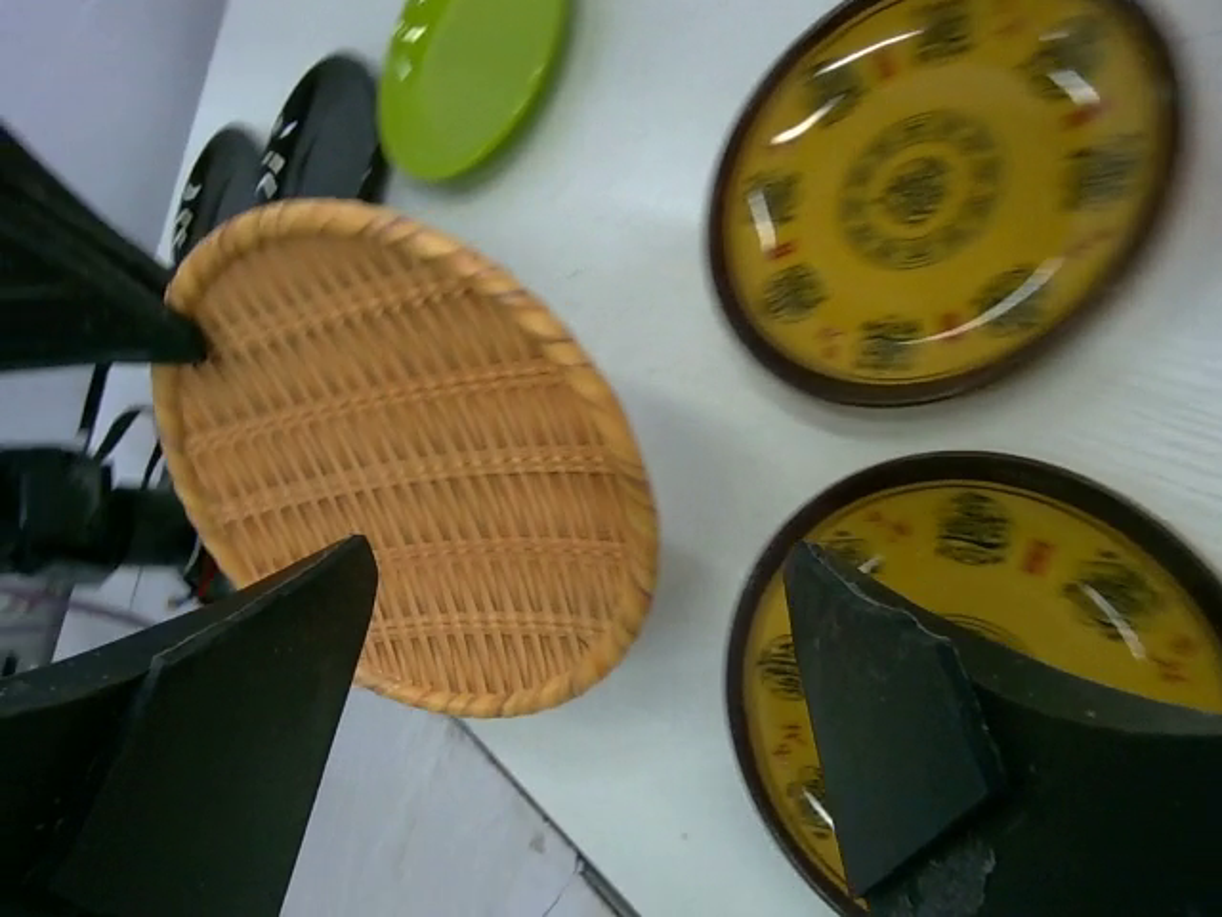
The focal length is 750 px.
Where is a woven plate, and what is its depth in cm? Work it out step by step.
Position in the image: (388, 392)
Edge pixels: (179, 272), (632, 639)
Size in pixels = sqrt((632 - 179)^2 + (639 - 272)^2) = 583 px
Real size ≈ 16.7 cm
Distance = focal length * real size / size in pixels = 750 * 16.7 / 583 = 21.5 cm
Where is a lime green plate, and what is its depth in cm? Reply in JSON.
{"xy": [468, 62], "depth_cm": 42.1}
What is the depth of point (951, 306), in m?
0.241
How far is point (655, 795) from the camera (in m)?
0.297
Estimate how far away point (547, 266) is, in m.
0.369
